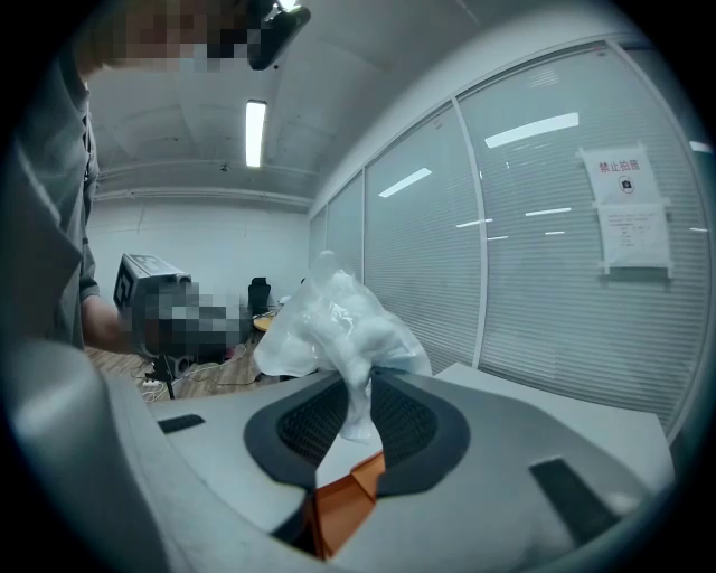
So how much further back is the point at (243, 197) than the point at (341, 151), then? Round it.

2 feet

Which one is farther, camera-wise: the point at (348, 172) or the point at (435, 302)?

The point at (348, 172)

Give me the range from the camera to the point at (461, 299). Round it.

3 feet

Please tell me the depth of the point at (233, 214) as seen from the camera. Round it.

9 feet

